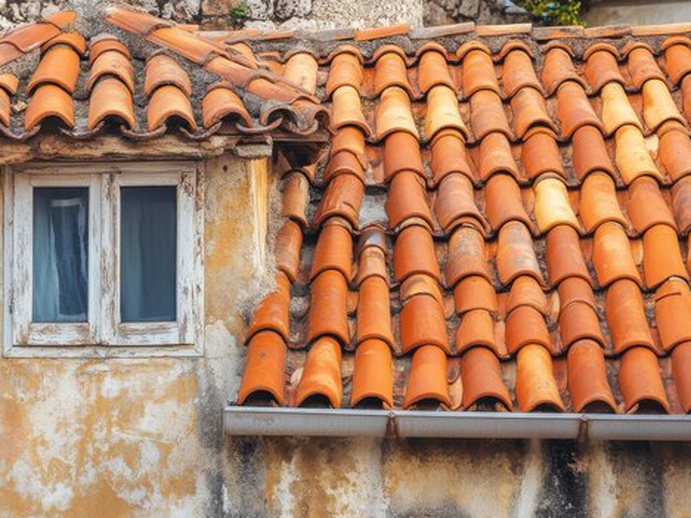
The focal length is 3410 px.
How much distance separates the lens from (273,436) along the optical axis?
13293 millimetres

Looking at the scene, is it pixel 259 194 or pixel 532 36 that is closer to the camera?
pixel 259 194

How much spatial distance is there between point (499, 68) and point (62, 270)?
3848 millimetres

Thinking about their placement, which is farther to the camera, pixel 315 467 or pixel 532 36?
pixel 532 36

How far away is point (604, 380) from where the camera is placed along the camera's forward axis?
13084mm

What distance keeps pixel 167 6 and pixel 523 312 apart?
8.18 meters

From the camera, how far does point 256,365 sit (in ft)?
43.3

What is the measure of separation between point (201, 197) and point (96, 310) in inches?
25.1

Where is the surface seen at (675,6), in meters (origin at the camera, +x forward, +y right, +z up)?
(26.31, 2.54, 1.95)

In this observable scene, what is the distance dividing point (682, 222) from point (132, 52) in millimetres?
2466

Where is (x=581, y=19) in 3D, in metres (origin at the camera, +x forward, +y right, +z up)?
(26.77, 1.85, 1.88)

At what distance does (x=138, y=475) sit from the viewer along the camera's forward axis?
1358 centimetres

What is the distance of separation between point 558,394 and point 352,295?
1.34m

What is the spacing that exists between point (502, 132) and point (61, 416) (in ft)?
9.93

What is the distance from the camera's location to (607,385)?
13053 millimetres

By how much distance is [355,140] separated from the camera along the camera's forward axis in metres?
15.6

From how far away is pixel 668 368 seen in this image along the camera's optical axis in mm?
13397

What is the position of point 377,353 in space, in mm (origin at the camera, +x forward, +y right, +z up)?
(13365, 124, -370)

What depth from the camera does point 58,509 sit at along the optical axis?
13.6m

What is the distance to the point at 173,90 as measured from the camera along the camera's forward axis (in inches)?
542

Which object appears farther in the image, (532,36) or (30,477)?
(532,36)
